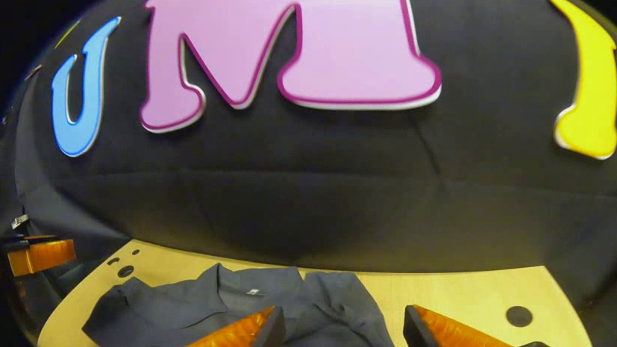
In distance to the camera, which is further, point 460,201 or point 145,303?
point 145,303

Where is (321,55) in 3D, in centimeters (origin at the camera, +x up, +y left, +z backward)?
(12.8, -0.8, -20.2)

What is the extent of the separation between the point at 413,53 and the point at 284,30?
0.402 feet

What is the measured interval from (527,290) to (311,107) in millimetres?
502

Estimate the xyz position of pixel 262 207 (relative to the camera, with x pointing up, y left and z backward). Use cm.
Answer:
(-5.2, 6.5, -33.0)

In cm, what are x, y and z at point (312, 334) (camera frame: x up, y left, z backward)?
(-24.7, 0.2, -25.8)

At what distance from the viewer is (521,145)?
7.55 inches

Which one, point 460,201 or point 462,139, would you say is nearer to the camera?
point 462,139

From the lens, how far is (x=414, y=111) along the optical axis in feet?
0.695

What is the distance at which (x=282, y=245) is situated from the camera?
38.5cm

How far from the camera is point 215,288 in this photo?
0.375 meters

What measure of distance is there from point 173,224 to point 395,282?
45.5 centimetres

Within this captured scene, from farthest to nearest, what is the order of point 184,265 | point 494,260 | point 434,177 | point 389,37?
1. point 184,265
2. point 494,260
3. point 434,177
4. point 389,37

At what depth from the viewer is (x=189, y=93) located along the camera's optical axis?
0.803ft

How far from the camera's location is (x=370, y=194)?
0.915 ft

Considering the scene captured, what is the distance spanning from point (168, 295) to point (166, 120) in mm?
363

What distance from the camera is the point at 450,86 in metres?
0.188

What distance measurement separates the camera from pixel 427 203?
0.879 ft

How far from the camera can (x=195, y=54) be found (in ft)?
0.717

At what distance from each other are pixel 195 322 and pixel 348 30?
1.612ft

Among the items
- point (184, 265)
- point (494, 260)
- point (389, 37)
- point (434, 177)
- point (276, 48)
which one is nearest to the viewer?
point (389, 37)

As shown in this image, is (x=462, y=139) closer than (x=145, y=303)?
Yes

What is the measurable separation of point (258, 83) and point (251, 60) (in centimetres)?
3.1
